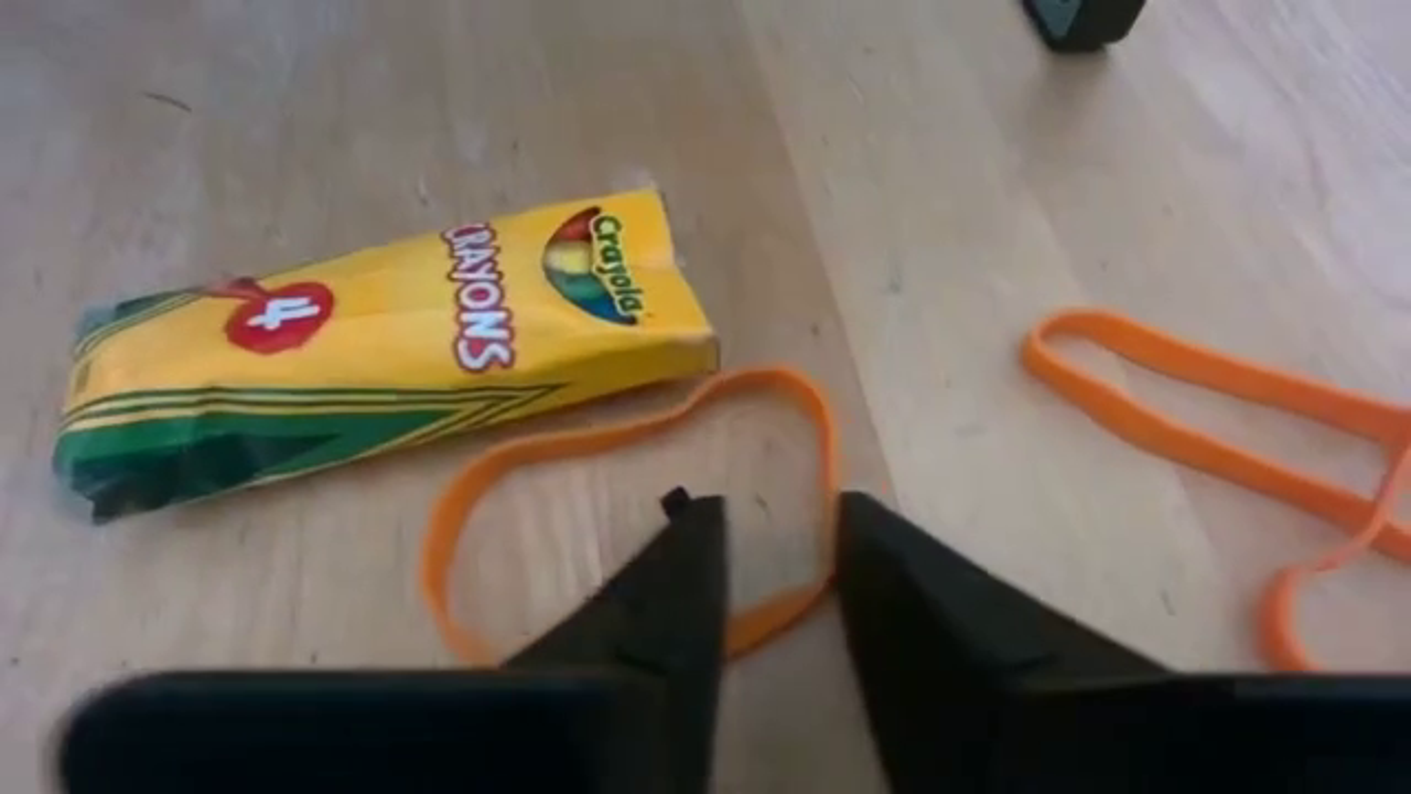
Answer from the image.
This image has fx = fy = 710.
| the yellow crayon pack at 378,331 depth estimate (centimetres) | 9.8 |
